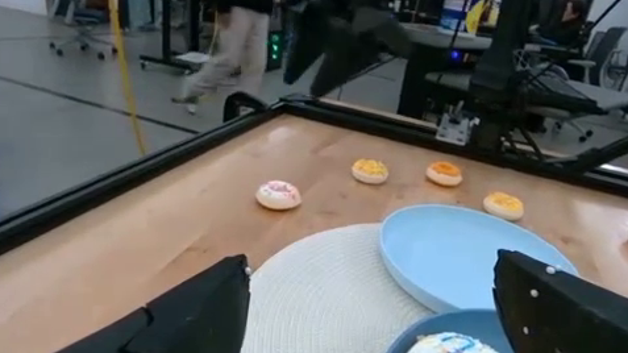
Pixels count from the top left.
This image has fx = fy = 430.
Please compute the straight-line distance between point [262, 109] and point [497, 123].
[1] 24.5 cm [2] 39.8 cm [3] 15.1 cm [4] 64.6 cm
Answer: [2]
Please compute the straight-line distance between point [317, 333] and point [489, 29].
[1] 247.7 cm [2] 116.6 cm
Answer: [2]
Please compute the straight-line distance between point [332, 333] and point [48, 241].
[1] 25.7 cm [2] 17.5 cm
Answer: [1]
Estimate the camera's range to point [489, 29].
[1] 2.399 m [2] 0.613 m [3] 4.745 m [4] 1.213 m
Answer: [4]
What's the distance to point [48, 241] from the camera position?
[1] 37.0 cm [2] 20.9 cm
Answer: [1]
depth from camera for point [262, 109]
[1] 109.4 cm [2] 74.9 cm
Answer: [2]
